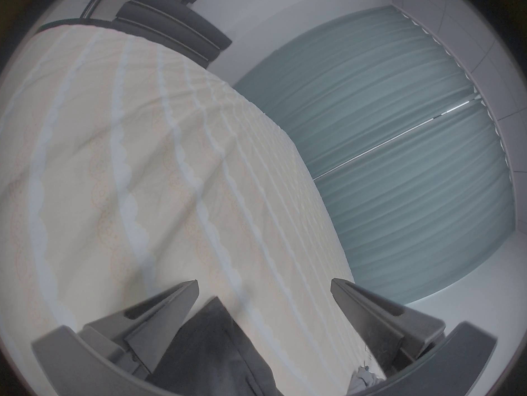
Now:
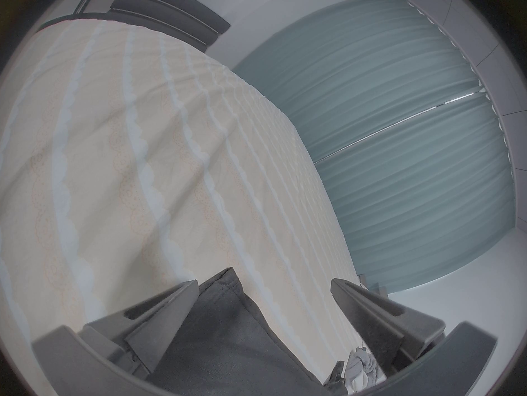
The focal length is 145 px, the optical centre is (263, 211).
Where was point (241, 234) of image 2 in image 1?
[238, 269]
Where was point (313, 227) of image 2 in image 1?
[315, 249]
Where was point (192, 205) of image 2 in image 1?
[182, 241]
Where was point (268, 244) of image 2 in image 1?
[268, 277]
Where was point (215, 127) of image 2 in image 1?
[212, 147]
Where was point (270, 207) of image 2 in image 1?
[270, 234]
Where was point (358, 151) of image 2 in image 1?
[357, 167]
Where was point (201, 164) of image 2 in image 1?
[193, 192]
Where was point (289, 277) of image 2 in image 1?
[290, 309]
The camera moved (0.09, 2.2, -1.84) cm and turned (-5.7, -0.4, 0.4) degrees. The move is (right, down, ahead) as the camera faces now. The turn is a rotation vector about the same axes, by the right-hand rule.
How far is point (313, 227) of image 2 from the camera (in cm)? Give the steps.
Same point in image 1: (315, 249)
Lens distortion: small
Corrected for the turn = (315, 249) rotated by (5.7, 0.4, -0.4) degrees = (315, 234)
Parallax in y = 234 - 227 = 7 px, too small to triangulate
Depth by eye ≈ 44.4 cm
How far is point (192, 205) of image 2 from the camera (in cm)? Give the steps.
Same point in image 1: (182, 241)
Lens distortion: too large to triangulate
Depth by eye ≈ 14.0 cm
